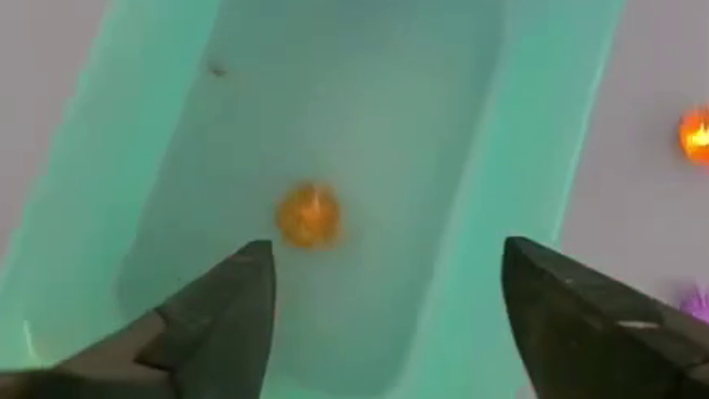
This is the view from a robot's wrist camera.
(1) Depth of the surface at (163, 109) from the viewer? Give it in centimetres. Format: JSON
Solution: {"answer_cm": 18.9}
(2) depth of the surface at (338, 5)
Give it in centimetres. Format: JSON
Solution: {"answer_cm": 20.4}
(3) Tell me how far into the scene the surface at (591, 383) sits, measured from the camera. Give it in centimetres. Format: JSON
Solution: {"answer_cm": 7.8}
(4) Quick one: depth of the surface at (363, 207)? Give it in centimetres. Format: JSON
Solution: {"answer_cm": 20.0}
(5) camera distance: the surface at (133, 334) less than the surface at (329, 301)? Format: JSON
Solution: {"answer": true}
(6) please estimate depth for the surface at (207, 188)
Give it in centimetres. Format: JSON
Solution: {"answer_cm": 19.3}
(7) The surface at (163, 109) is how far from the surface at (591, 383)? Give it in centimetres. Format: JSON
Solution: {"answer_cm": 16.3}
